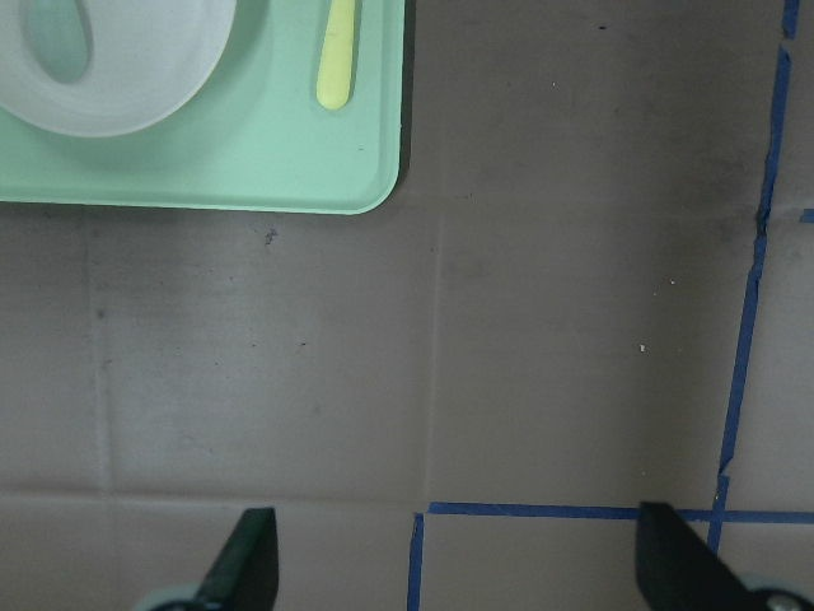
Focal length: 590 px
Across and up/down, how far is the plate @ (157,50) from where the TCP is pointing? 183 mm to the left, 204 mm up
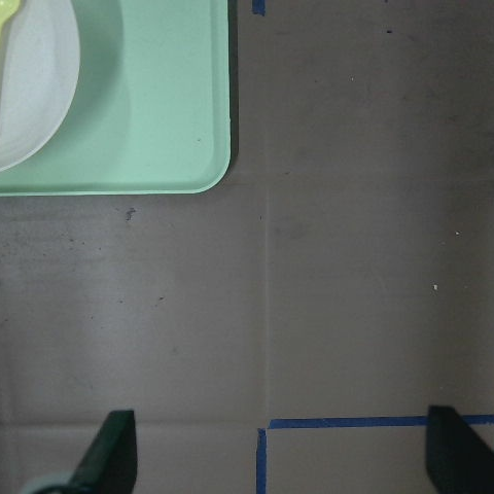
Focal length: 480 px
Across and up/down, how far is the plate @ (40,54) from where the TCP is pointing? 181 mm to the left, 193 mm up
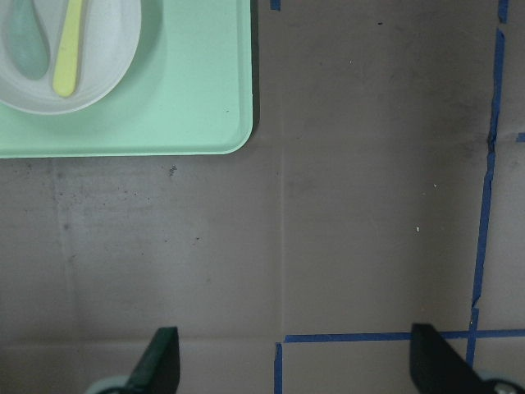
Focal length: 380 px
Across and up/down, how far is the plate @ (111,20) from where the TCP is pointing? 169 mm to the left, 213 mm up
